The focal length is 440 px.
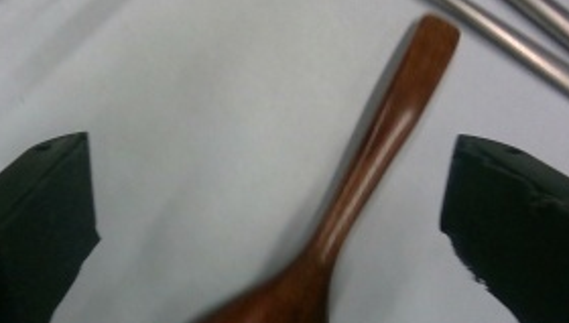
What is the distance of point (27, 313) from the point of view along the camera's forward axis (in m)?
0.064

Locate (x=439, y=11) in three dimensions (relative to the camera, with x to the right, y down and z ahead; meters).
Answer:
(0.060, -0.059, 0.179)

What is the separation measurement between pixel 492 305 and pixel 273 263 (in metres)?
0.067

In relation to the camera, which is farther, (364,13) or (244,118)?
(364,13)

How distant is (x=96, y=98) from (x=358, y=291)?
0.098 m

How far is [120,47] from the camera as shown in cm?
14.0

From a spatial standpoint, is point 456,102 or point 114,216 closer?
point 114,216

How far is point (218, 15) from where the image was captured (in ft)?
0.504

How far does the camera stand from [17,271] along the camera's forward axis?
6.1 centimetres

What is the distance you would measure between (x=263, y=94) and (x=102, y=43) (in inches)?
2.21

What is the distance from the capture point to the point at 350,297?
13.1 cm

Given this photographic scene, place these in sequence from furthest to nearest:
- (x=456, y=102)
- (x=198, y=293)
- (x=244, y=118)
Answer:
(x=456, y=102)
(x=244, y=118)
(x=198, y=293)

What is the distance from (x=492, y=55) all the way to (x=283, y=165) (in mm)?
97

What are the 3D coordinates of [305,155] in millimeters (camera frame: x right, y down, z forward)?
(6, -2, 143)

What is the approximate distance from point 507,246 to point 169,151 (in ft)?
0.295

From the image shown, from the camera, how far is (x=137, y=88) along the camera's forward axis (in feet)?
0.447

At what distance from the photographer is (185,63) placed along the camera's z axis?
0.472ft

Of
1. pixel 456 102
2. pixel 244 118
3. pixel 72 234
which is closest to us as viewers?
pixel 72 234

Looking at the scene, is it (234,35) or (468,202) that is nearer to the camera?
(468,202)

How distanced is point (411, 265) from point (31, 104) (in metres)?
0.125

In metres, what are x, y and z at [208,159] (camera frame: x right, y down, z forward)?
(-0.024, -0.001, 0.134)

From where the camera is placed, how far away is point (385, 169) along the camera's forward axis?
14.3 cm

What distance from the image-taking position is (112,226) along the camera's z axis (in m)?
0.120
